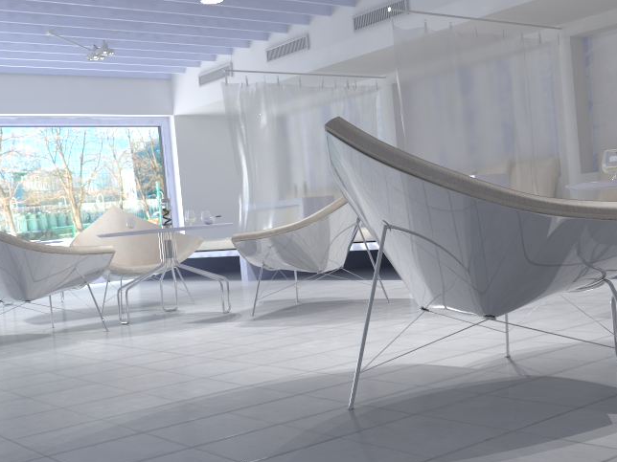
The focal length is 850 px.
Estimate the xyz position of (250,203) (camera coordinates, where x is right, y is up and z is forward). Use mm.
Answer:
(-541, 259, 7926)

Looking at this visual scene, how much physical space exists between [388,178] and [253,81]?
24.3 ft

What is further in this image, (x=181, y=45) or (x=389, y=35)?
(x=181, y=45)

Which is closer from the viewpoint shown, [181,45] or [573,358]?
[573,358]

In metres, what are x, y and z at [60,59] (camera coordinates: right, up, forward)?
(-2.64, 1.83, 9.07)

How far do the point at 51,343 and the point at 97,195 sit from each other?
7897 millimetres

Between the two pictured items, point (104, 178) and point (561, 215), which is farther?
point (104, 178)

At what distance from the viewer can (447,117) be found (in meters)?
6.47

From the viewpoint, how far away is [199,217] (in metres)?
10.9

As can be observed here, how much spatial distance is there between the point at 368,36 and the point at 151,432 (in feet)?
20.4

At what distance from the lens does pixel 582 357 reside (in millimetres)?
2631

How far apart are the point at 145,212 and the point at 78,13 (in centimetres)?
528

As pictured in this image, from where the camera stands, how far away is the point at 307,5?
8.02 meters

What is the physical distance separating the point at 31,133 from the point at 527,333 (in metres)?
9.49

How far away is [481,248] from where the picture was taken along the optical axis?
6.67 ft

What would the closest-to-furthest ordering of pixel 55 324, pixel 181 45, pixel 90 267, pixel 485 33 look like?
pixel 90 267 < pixel 55 324 < pixel 485 33 < pixel 181 45

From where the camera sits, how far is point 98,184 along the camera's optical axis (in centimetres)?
1193

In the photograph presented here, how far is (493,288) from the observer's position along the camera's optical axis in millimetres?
2085

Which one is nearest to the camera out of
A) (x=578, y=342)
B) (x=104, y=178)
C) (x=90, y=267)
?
(x=578, y=342)

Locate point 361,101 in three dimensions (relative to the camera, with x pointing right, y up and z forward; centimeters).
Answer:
(56, 136, 896)

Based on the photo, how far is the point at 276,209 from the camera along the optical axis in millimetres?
8109

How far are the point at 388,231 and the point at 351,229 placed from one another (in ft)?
8.41

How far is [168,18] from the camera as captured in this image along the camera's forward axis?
7896 millimetres
